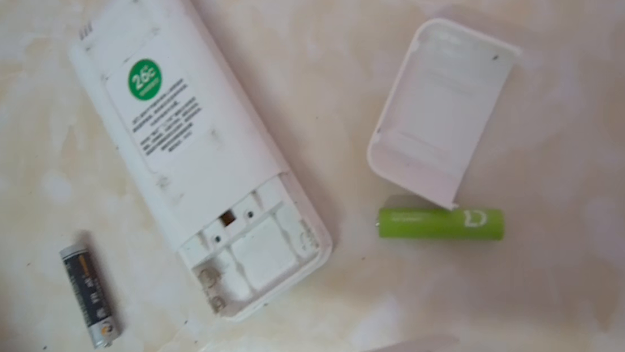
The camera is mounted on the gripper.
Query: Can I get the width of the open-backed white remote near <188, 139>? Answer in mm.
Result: 53 mm
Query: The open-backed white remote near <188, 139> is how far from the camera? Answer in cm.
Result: 14.2 cm
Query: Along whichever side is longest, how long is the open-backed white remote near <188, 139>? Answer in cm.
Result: 12.4 cm
